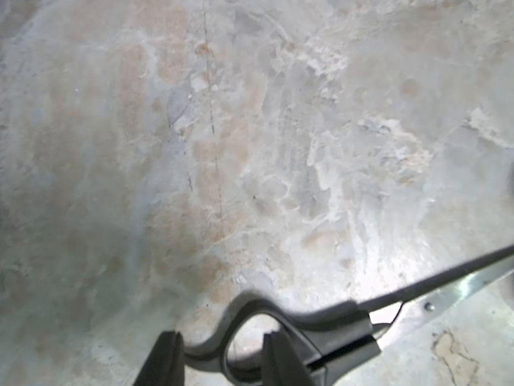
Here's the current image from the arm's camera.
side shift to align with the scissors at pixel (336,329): right by 4.6cm
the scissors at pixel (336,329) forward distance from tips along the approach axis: 2.6cm
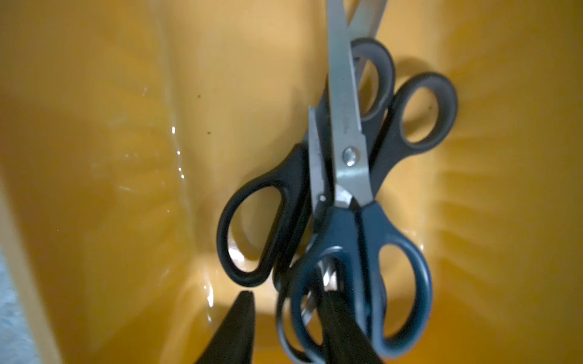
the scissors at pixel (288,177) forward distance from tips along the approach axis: 2.7cm
